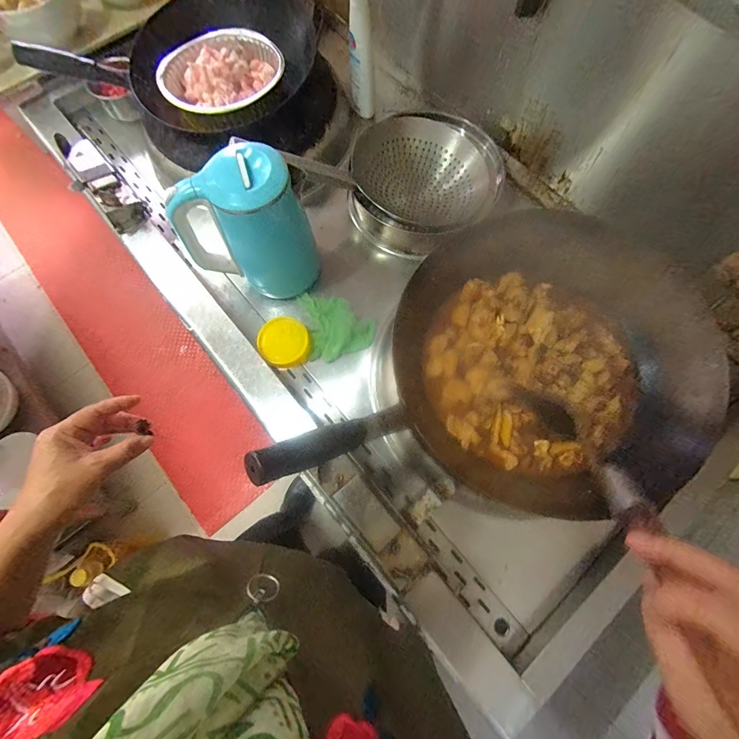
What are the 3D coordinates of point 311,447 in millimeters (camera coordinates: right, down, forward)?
(-56, 76, 344)

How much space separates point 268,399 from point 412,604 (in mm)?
652

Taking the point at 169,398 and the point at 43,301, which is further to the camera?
the point at 43,301

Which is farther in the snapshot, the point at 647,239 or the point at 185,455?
the point at 185,455

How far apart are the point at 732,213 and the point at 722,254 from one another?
6.1 cm

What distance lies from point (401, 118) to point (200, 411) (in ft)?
3.797

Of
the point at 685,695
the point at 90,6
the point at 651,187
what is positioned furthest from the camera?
the point at 90,6

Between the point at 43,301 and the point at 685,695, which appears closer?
the point at 685,695

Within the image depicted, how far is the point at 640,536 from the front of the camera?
9.10 inches

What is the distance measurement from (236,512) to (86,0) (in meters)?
1.418

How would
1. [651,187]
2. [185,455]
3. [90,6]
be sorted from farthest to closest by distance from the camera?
[185,455] > [90,6] > [651,187]

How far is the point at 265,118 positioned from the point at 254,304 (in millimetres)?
359

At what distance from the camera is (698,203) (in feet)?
1.903

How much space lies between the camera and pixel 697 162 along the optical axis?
22.14 inches

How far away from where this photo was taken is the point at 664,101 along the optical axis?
56.0cm

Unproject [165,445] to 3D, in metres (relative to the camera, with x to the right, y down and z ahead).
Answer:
(-0.766, 0.285, 1.334)

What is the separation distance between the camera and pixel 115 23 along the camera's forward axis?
840 mm

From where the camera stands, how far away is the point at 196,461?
132.4cm

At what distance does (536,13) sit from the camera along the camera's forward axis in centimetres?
56.6

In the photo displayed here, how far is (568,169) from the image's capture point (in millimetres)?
683

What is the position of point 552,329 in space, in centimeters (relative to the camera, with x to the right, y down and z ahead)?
(26.9, -5.9, 52.2)

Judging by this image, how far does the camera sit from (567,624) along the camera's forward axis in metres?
0.502

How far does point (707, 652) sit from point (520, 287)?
0.479 m
